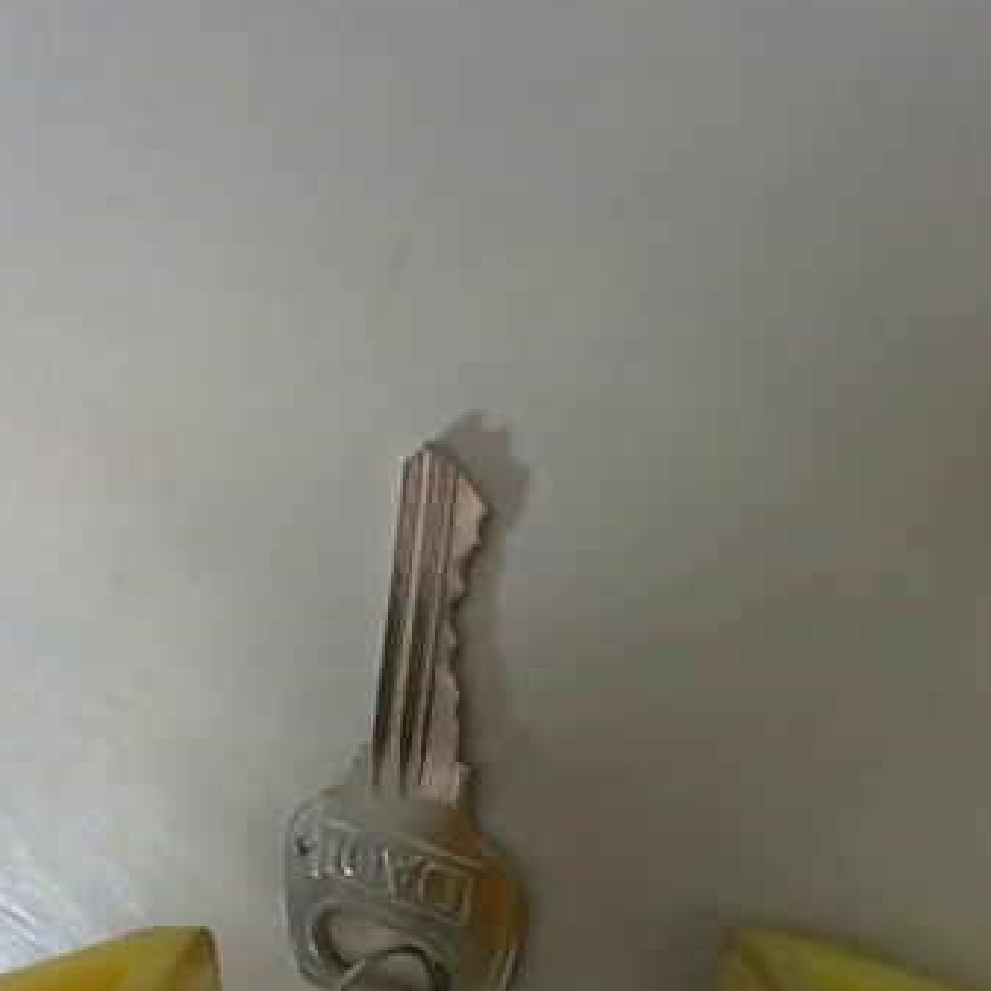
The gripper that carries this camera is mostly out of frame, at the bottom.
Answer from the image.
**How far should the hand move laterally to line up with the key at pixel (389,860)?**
7 millimetres to the left

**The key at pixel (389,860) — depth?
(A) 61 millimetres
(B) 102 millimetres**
(B)

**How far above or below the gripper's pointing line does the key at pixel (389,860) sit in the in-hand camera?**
4 millimetres up

